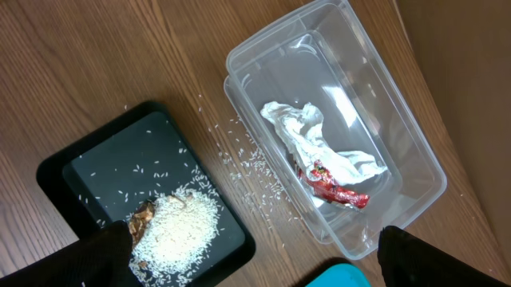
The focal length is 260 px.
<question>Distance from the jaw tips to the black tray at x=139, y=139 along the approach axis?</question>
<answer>27.5 centimetres</answer>
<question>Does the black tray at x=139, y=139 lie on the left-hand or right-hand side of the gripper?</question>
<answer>left</answer>
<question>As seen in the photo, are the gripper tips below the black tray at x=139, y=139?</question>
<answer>yes</answer>
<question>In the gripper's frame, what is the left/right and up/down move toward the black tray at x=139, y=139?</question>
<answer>17.4 centimetres left, 9.0 centimetres down</answer>
